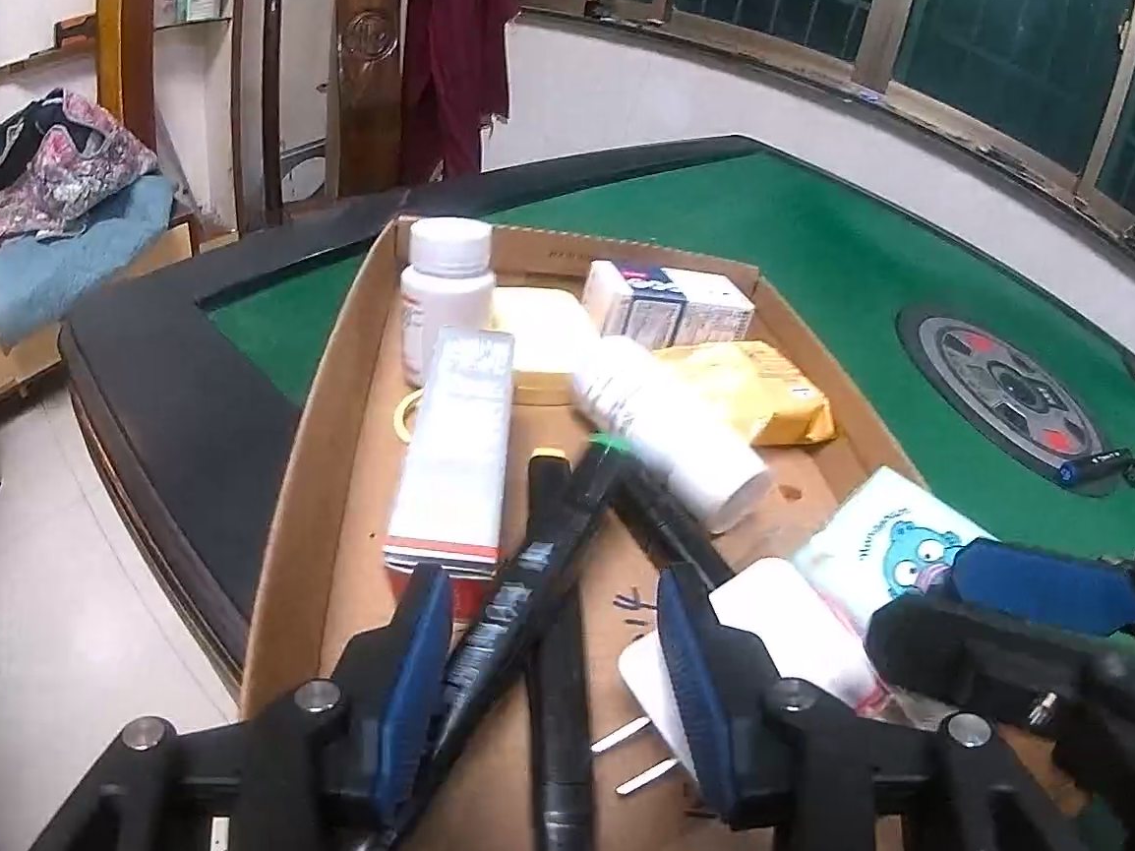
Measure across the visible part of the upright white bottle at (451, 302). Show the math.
Physical size: about 3.3 cm
Edge pixels: (401, 302), (491, 302)
Apparent size = 491 - 401 = 90 px
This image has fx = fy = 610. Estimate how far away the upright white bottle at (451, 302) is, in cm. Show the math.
Distance from the camera = focal length * physical size / apparent size = 610 * 3.3 / 90 = 22.4 cm
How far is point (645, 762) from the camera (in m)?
0.135
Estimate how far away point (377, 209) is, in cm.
38.4
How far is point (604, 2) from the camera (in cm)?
148.9
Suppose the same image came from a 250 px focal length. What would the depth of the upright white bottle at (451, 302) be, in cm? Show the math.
Distance from the camera = focal length * physical size / apparent size = 250 * 3.3 / 90 = 9.2 cm
